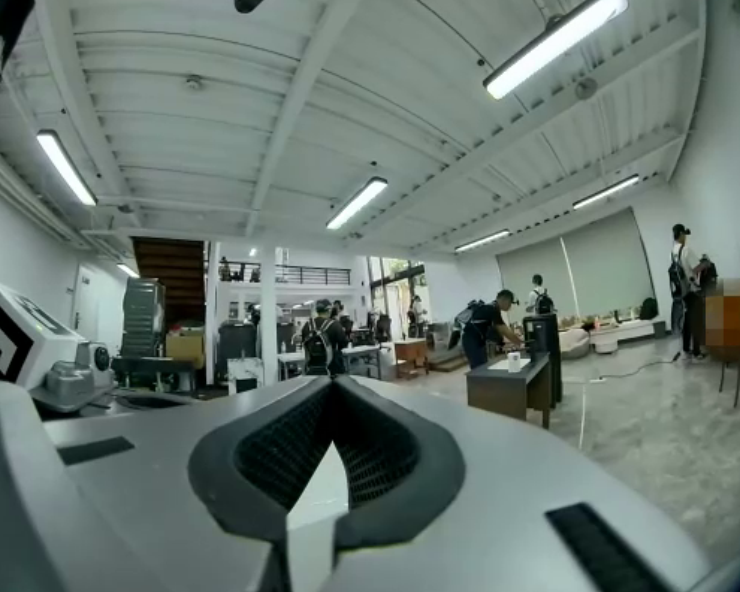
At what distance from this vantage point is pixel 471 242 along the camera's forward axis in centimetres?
460.9

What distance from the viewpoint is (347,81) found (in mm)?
1244

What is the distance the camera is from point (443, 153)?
2226mm

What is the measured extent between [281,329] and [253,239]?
65.47 inches

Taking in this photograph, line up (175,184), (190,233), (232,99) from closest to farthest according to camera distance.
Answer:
(232,99), (175,184), (190,233)

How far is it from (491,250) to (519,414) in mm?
4377

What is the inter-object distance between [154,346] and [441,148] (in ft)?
15.747

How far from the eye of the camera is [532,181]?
113.57 inches

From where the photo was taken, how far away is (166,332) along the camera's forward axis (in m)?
3.071

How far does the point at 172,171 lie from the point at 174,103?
100.0 centimetres

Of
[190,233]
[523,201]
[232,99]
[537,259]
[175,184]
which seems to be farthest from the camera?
[537,259]

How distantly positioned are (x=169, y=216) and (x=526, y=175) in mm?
5500

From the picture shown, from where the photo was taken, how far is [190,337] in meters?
2.734

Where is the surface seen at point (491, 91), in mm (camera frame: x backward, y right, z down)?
(-1114, 889, -1325)

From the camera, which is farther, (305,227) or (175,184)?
(305,227)

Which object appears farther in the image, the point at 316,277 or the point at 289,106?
the point at 316,277

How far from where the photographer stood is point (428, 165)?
243.7 centimetres

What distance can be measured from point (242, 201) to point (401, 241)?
134.66 inches

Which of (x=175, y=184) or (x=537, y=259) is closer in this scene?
(x=175, y=184)

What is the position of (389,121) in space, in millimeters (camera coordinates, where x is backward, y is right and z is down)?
(-1713, 229, -1557)

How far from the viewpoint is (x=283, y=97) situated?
1.286 meters

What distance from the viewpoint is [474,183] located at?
9.445 ft

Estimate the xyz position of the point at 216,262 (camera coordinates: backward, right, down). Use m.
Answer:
(-3.529, -2.809, -0.566)
